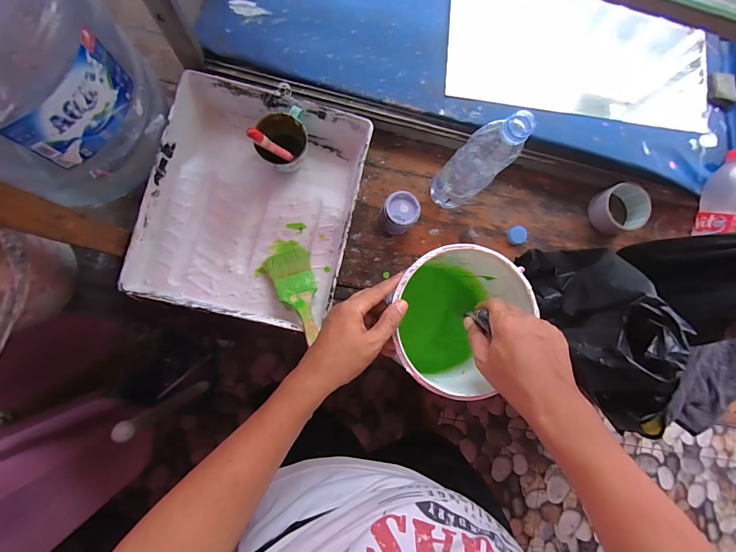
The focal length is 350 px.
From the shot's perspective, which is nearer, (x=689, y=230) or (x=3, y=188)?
(x=3, y=188)

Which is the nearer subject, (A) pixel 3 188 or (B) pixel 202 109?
(A) pixel 3 188

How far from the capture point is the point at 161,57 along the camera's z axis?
591mm

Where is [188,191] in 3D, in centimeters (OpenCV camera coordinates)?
(-27.9, -13.1, 54.8)

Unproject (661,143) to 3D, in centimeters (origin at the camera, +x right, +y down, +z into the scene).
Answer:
(51.7, -23.3, 62.2)

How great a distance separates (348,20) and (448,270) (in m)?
0.469

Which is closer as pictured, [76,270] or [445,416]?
[76,270]

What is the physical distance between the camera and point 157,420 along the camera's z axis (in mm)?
1199

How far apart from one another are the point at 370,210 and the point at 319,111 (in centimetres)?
17.5

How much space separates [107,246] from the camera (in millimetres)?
456

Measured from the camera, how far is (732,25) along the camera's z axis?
355mm

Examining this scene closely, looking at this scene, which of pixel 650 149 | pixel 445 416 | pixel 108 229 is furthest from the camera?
pixel 445 416

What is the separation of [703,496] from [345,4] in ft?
6.906

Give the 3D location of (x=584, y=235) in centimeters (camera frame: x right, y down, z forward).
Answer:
(40.4, -7.5, 65.9)

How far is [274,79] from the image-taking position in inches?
22.32

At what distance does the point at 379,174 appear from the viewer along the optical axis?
61.8 centimetres

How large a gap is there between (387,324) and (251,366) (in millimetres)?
981

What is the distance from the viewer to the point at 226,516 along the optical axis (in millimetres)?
313

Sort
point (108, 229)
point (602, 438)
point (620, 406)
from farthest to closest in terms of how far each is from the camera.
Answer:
point (620, 406), point (108, 229), point (602, 438)

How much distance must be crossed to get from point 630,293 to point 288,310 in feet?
1.467

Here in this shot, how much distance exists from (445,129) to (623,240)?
0.397m

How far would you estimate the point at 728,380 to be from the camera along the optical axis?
0.645 m

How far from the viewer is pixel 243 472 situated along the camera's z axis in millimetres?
324
